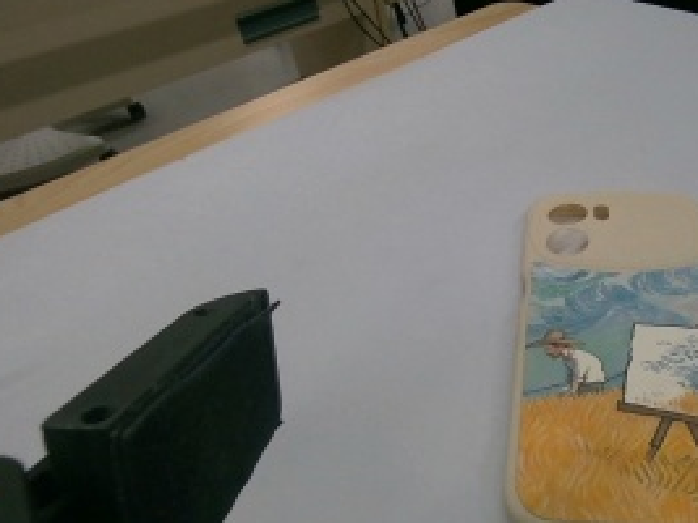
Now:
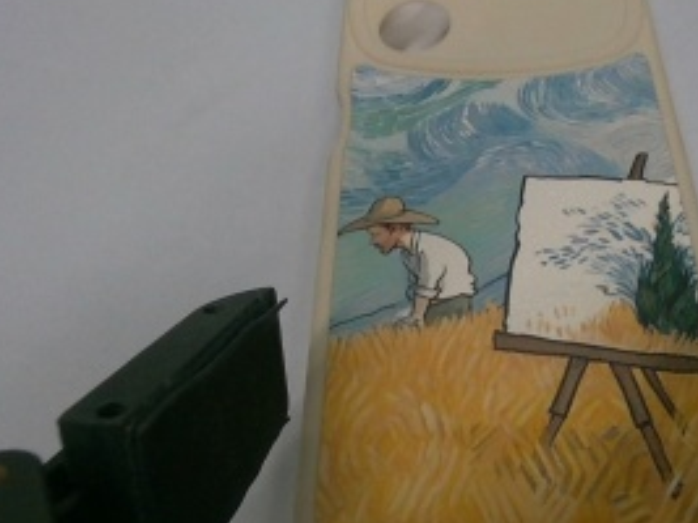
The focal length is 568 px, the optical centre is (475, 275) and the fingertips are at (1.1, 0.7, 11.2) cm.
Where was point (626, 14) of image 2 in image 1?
[695, 240]
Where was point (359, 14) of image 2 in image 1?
[534, 234]
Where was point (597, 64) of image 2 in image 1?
[677, 265]
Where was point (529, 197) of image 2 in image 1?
[637, 334]
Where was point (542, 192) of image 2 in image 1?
[645, 332]
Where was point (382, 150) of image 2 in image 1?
[550, 306]
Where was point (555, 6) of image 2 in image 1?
[651, 234]
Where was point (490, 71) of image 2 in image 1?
[612, 267]
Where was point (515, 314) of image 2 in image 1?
[629, 393]
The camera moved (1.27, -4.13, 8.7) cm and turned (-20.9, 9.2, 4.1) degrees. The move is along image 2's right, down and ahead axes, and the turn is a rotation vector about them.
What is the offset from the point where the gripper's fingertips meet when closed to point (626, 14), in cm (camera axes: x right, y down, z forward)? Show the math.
Same point in image 1: (695, 240)
Lens distortion: small
Without the rotation = (695, 240) rotated by (20.9, -9.2, -4.1) degrees = (600, 10)
Disparity in x = 600 - 626 = -26 px
Pixels from centre = 600 - 475 = 125 px
Depth = (focal length * move right - pixels from centre * move ahead) / disparity = (568 * 1.27 - 125 * 8.7) / (-26) = (721.36 - 1087.5) / (-26) = -366.14 / (-26) = 14.1 cm
Right of the camera = (x - centre x) * depth / focal length = (626 - 475) * 14.1 / 568 = 3.7 cm
Down from the camera = (y - centre y) * depth / focal length = (14 - 275) * 14.1 / 568 = -6.5 cm
From the fingertips = (right, down, depth) - fingertips = (3.7, -6.5, 14.1) - (1.1, 0.7, 11.2) = (2.6, -7.2, 2.9) cm
Between the fingers? no
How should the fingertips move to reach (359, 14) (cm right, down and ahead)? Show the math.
Same point in image 1: (534, 234)
Lens distortion: small
Without the rotation = (534, 234) rotated by (20.9, -9.2, -4.1) degrees = (431, 9)
Disparity in x = 431 - 359 = 72 px
Pixels from centre = 431 - 475 = -44 px
Depth = (focal length * move right - pixels from centre * move ahead) / disparity = (568 * 1.27 - (-44) * 8.7) / 72 = (721.36 - (-382.8)) / 72 = 1104.16 / 72 = 15.3 cm
Right of the camera = (x - centre x) * depth / focal length = (359 - 475) * 15.3 / 568 = -3.1 cm
Down from the camera = (y - centre y) * depth / focal length = (14 - 275) * 15.3 / 568 = -7.0 cm
From the fingertips = (right, down, depth) - fingertips = (-3.1, -7.0, 15.3) - (1.1, 0.7, 11.2) = (-4.2, -7.7, 4.1) cm
Between the fingers? no
